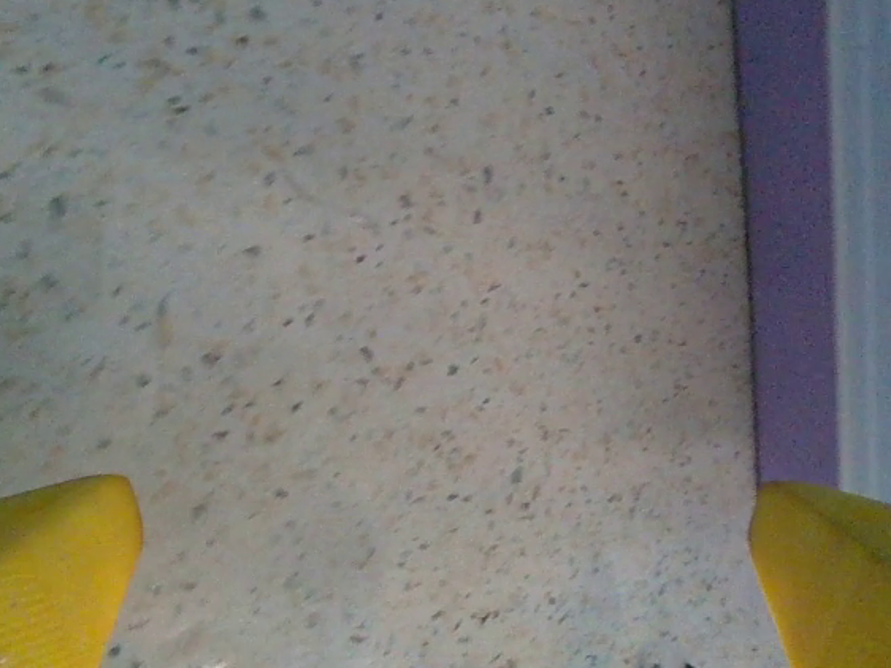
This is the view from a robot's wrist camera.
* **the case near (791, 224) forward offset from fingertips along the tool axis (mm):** 134
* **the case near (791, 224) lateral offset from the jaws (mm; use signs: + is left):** -120
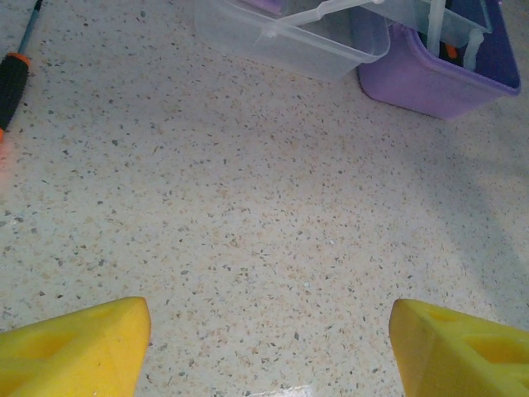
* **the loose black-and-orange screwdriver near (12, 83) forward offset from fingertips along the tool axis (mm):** 114
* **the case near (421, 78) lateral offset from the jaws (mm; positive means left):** -133
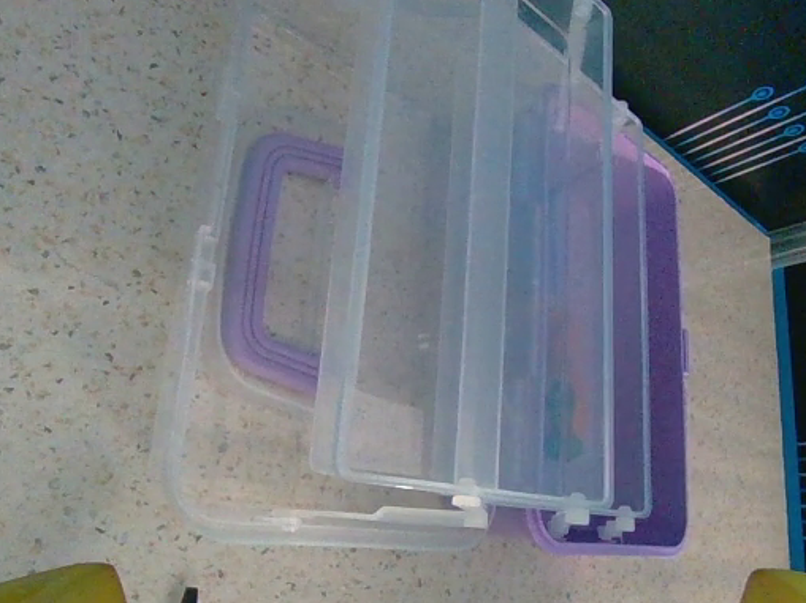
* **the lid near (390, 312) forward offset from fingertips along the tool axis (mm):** 251
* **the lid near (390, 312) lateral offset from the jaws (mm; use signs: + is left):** +23
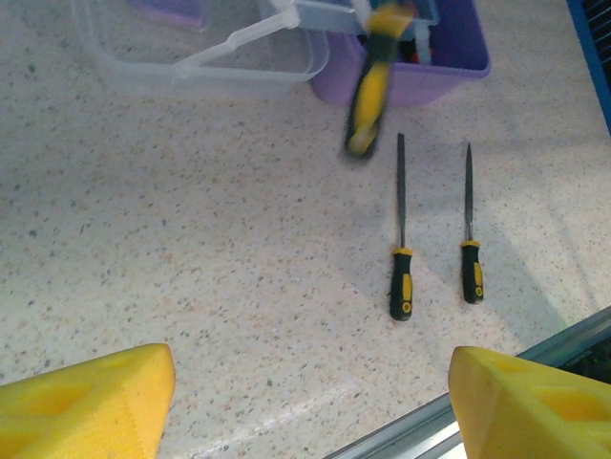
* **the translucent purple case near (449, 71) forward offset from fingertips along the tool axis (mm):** 259
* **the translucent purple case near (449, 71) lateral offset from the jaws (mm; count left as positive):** -110
